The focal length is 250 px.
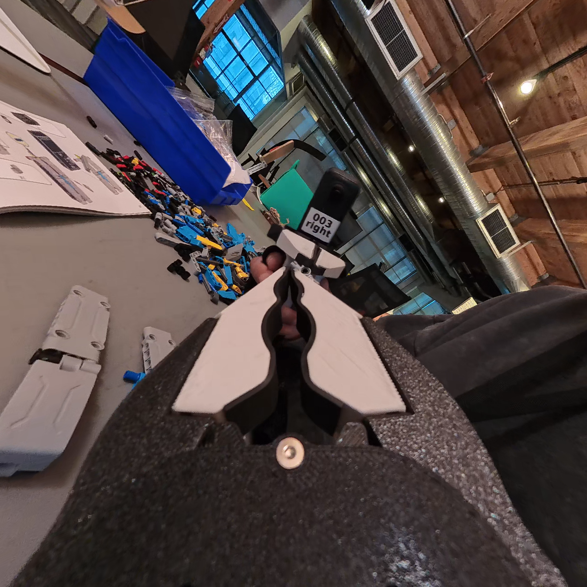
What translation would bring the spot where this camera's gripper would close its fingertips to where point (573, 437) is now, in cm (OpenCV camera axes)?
(21.5, 12.5, 3.6)

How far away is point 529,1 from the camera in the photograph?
1.92m

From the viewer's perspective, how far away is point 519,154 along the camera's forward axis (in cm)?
249.3

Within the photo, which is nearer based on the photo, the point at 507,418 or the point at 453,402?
the point at 453,402

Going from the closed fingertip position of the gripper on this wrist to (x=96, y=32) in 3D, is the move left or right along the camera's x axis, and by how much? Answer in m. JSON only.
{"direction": "left", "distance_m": 2.573}

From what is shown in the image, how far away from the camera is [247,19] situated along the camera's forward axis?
4794 millimetres

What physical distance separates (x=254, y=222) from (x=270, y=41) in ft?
19.37

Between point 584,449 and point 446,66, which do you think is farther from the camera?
point 446,66

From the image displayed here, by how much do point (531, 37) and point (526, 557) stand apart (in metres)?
3.91

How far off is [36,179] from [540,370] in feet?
1.55

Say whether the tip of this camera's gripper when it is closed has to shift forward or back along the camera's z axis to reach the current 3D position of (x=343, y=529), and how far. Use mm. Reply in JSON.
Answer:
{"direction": "back", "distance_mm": 111}

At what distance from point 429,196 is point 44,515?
5.87 meters

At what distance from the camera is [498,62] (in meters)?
2.62

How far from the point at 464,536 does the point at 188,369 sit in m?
0.07

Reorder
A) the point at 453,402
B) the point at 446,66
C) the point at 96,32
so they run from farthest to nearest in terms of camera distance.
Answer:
1. the point at 96,32
2. the point at 446,66
3. the point at 453,402

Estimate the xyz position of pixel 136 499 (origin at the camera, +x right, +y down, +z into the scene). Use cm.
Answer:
(-2.9, 3.7, 4.5)

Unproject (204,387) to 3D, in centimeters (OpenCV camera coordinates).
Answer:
(-2.5, 2.6, 6.9)

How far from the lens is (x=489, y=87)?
229.7cm

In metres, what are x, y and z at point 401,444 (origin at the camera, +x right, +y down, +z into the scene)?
(0.025, 0.035, 0.057)

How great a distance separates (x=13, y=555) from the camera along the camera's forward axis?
0.09 m

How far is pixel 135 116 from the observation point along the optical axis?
0.43m

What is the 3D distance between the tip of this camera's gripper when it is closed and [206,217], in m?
0.36

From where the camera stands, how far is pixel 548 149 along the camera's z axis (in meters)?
2.45

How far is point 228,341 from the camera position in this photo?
0.276 ft

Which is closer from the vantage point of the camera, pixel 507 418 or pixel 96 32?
pixel 507 418

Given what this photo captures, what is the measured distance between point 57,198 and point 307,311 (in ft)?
0.75

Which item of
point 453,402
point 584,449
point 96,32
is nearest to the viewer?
point 453,402
